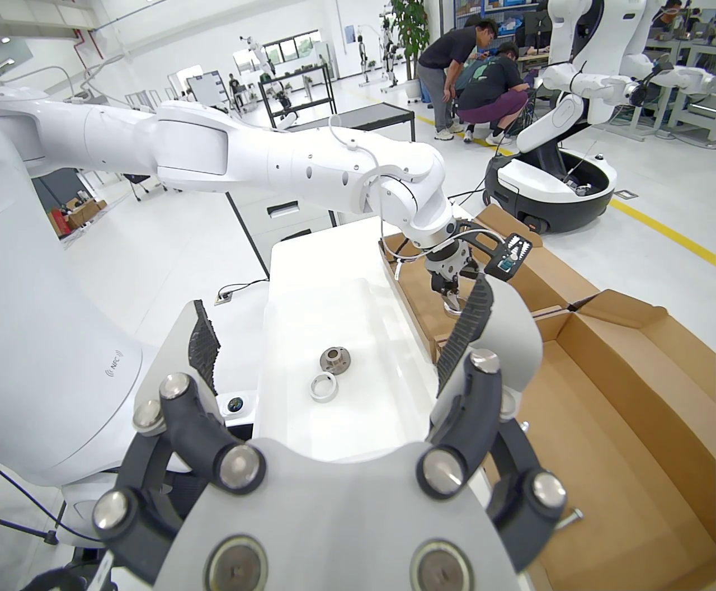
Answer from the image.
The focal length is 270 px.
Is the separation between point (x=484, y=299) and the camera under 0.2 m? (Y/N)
Y
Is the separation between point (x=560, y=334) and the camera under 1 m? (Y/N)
Y
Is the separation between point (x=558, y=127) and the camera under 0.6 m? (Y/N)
N
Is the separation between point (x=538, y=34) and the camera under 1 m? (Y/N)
N
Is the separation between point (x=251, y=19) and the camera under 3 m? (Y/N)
N
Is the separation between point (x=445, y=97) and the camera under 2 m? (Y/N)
N
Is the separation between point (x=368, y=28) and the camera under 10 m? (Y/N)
Y
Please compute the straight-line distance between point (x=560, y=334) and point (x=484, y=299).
0.45 m
